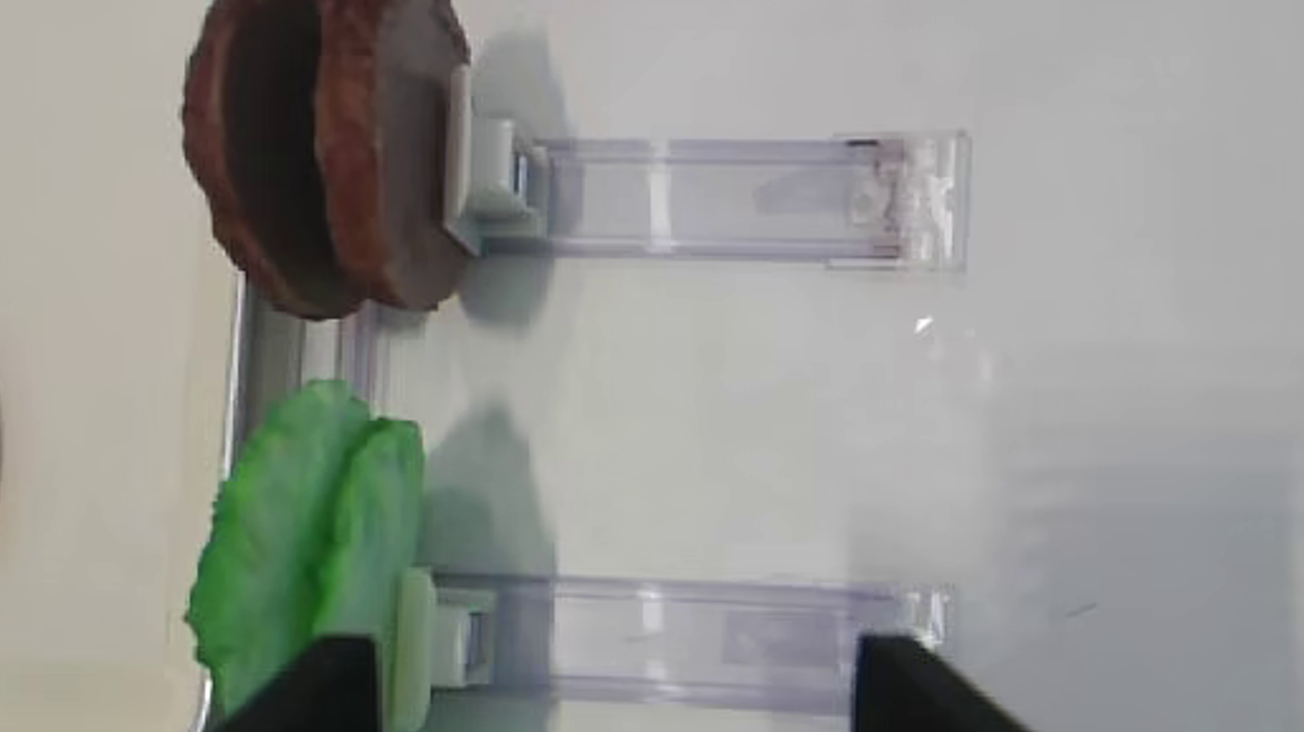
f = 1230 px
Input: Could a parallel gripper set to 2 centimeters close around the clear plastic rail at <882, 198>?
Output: No.
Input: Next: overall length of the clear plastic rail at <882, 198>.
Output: About 11.5 centimeters.
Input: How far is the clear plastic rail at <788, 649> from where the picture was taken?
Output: About 34.0 centimeters.
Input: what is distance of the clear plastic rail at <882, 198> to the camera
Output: About 34.5 centimeters.
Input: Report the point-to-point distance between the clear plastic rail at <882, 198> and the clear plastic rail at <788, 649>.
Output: About 12.8 centimeters.
